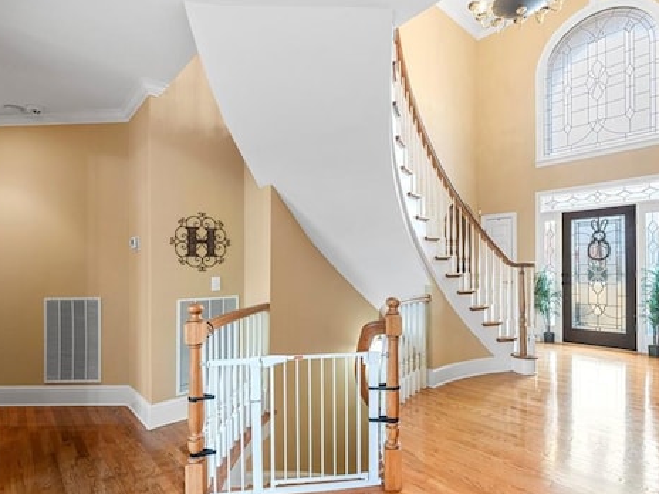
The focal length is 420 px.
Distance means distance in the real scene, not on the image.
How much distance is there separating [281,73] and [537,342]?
5.76 meters

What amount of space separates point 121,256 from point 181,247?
30.3 inches

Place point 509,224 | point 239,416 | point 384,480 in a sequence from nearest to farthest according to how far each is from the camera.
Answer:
point 384,480
point 239,416
point 509,224

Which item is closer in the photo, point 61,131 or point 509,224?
point 61,131

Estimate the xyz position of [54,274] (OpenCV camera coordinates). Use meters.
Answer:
(-2.57, 0.26, 4.00)

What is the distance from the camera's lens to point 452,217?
432cm

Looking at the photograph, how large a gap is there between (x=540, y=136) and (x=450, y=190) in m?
3.66

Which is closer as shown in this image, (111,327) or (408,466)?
(408,466)

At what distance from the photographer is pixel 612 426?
297 centimetres

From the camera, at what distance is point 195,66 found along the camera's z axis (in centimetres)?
389

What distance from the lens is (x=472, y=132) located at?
24.6 feet

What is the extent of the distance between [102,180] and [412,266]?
305 cm

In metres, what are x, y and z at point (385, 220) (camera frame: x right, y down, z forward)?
(0.46, -0.21, 3.36)

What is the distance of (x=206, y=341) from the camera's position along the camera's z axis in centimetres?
242

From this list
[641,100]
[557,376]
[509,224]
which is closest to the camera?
[557,376]

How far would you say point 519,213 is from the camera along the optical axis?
22.3 ft

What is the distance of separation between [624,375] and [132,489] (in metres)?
4.71

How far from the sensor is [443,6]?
693cm

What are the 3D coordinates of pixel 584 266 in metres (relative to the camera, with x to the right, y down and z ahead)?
(3.84, 0.29, 6.09)

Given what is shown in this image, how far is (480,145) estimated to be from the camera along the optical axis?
7477 mm

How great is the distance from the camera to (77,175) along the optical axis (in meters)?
4.04

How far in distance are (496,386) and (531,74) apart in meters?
5.35

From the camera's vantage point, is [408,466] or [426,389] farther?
[426,389]
